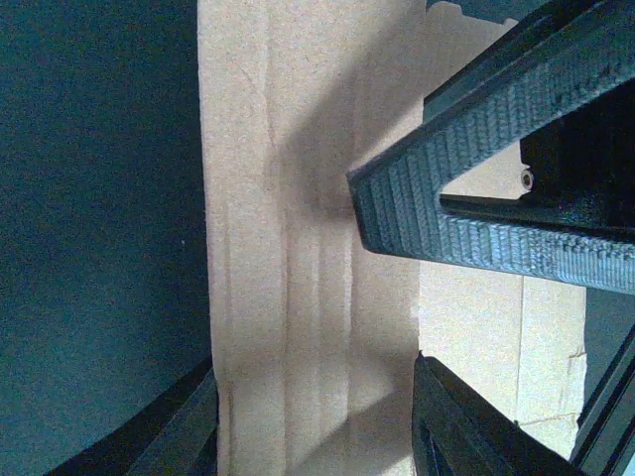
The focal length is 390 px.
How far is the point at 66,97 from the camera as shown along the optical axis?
140 mm

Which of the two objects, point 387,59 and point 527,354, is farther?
point 527,354

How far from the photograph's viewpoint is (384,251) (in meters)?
0.077

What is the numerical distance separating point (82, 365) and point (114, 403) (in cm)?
1.9

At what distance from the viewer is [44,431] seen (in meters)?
0.143

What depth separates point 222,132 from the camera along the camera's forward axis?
7.7 cm

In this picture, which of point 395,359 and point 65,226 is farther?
point 65,226

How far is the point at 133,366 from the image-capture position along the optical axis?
15.3 cm

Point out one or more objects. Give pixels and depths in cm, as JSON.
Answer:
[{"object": "box", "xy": [308, 247], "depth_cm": 8.2}]

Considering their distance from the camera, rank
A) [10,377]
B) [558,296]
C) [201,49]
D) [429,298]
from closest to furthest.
1. [201,49]
2. [10,377]
3. [429,298]
4. [558,296]

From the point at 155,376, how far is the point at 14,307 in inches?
2.20

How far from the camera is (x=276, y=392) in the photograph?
0.083 metres

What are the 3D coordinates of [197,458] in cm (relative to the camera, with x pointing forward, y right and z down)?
(7.4, -2.3, 4.2)

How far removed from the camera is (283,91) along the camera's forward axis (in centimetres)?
7.9

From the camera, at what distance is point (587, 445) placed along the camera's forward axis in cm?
24.6

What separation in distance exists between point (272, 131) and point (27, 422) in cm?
14.6

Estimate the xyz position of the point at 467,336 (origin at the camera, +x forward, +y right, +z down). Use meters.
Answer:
(0.190, 0.073, 0.047)

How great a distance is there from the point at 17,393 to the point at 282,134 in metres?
0.141
